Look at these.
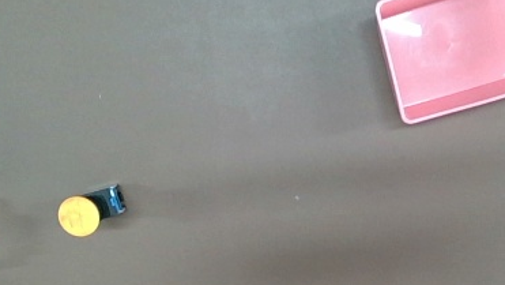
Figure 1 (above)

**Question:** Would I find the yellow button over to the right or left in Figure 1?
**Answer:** left

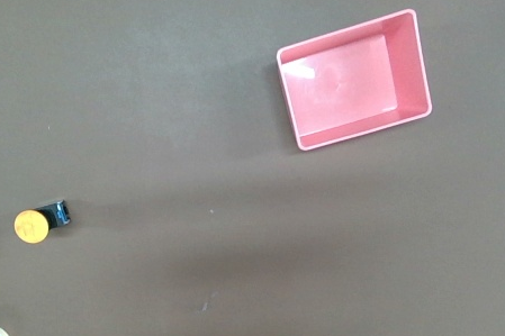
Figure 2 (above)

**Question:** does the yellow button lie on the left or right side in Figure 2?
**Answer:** left

